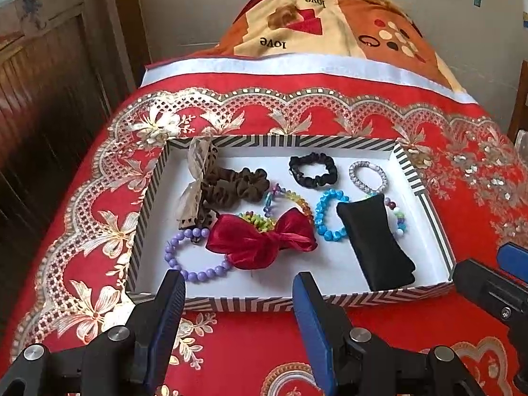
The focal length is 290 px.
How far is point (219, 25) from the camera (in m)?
0.717
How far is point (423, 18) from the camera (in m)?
0.589
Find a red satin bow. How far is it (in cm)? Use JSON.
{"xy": [250, 249], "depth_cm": 26.4}
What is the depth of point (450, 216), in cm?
32.3
